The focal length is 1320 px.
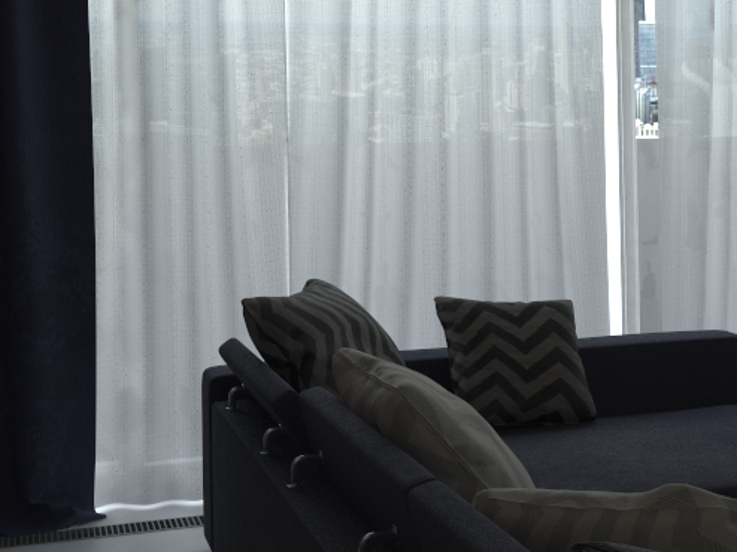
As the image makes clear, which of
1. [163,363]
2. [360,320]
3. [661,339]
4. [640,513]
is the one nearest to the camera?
[640,513]

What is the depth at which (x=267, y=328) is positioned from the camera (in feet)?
10.4

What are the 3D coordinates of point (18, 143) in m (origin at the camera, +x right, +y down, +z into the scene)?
(-1.02, -0.39, 3.94)

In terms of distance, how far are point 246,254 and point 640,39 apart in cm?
163

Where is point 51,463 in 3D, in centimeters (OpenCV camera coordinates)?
(-93, 54, 408)

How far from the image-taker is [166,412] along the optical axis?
4.24 metres

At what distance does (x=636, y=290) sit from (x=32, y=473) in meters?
2.09

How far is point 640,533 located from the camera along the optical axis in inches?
68.0

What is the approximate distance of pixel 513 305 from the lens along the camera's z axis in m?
3.75

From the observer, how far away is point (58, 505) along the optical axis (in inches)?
160

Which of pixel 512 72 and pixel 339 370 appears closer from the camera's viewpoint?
pixel 339 370

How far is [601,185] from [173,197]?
4.75 feet

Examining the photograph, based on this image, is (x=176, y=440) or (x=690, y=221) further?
(x=690, y=221)

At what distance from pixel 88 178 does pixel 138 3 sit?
1.80ft

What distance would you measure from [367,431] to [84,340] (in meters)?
1.97

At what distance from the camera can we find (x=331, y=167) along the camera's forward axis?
425 cm

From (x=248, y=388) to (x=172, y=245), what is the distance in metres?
1.10

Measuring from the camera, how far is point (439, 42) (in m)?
4.31

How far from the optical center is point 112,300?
4181 mm

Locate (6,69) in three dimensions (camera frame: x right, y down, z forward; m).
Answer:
(-1.05, -0.61, 3.92)

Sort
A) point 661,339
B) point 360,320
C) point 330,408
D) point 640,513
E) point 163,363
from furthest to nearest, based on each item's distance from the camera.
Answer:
point 163,363 → point 661,339 → point 360,320 → point 330,408 → point 640,513

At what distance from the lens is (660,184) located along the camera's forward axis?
14.7ft

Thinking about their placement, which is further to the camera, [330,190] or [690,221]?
[690,221]
